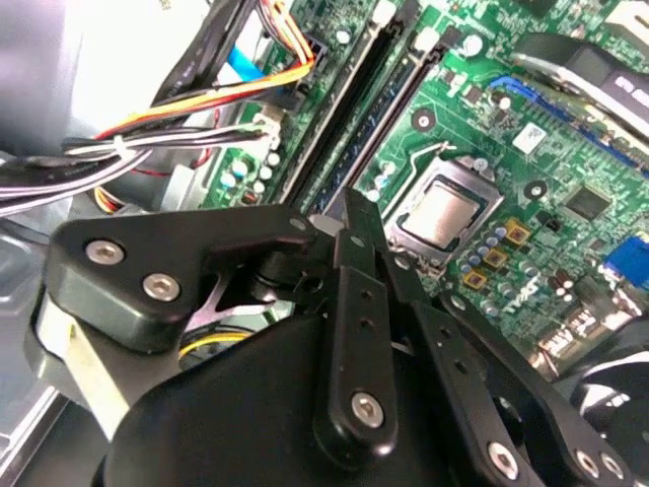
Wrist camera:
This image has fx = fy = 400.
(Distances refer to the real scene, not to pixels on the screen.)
Question: How distant is the spot at pixel (228, 296) from the spot at pixel (301, 358)?
Answer: 3.8 cm

Question: How distant is the spot at pixel (369, 255) from the spot at pixel (384, 146)?
Answer: 10.0 cm

Question: How distant is the spot at pixel (49, 102) from the spot at pixel (285, 222)?
Answer: 18.5 cm

Question: Looking at this photo, is the spot at pixel (301, 358) or the spot at pixel (285, 222) farther from where the picture was taken?
Answer: the spot at pixel (285, 222)

Question: What distance is the spot at pixel (384, 146) from the camera at?
Answer: 20.7 cm

Question: Identify the one closer to the camera: the spot at pixel (49, 102) or the spot at pixel (228, 296).
Answer: the spot at pixel (228, 296)

Question: The spot at pixel (369, 255) — depth?
Answer: 12.4 cm

